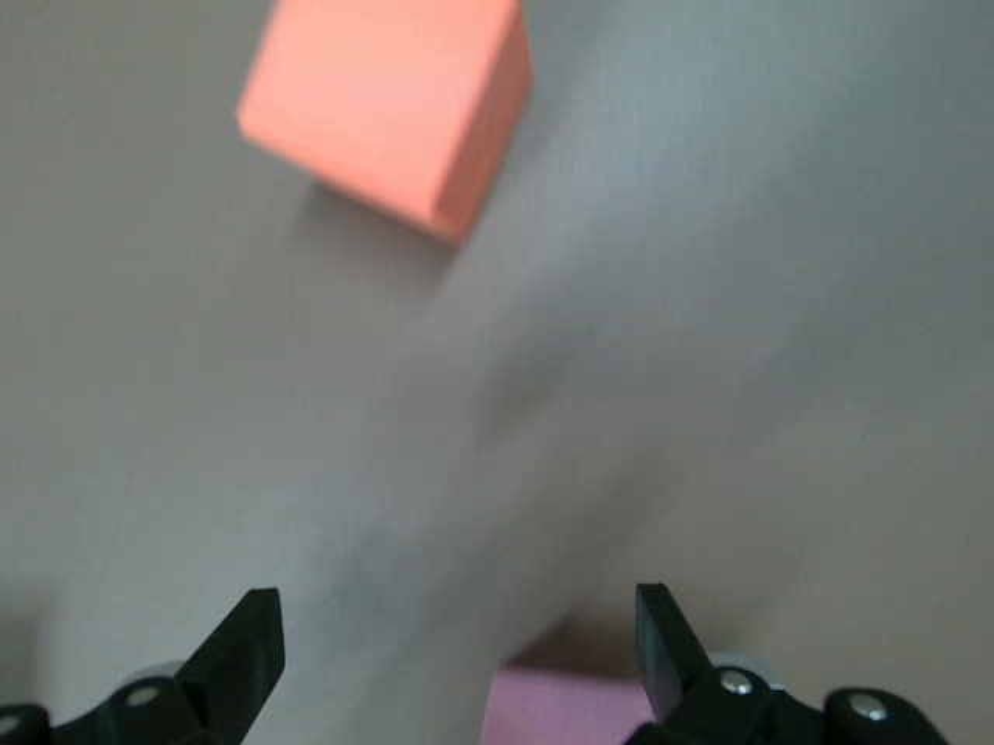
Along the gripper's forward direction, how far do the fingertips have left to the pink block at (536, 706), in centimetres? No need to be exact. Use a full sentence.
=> Only counting the approach direction, the pink block at (536, 706) is forward of the fingertip plane by 5 centimetres.
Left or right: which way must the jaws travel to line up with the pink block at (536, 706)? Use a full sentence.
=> The pink block at (536, 706) lies to the gripper's right.
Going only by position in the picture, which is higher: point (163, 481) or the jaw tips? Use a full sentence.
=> Point (163, 481) is higher in the picture.
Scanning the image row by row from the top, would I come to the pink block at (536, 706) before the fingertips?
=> No.
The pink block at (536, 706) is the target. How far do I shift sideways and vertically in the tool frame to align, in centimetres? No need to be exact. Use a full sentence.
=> The sideways and vertical offset from the gripper's axis to the pink block at (536, 706) is 2 centimetres right and 7 centimetres down.
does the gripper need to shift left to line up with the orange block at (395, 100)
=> Yes
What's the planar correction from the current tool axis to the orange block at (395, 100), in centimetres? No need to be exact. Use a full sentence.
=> To center the orange block at (395, 100) on the tool axis, the gripper moves 2 centimetres left and 13 centimetres up.
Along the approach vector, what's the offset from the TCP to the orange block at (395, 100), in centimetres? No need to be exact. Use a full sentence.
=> Along the gripper's pointing direction, the orange block at (395, 100) lies ahead of the fingertips by 1 centimetre.
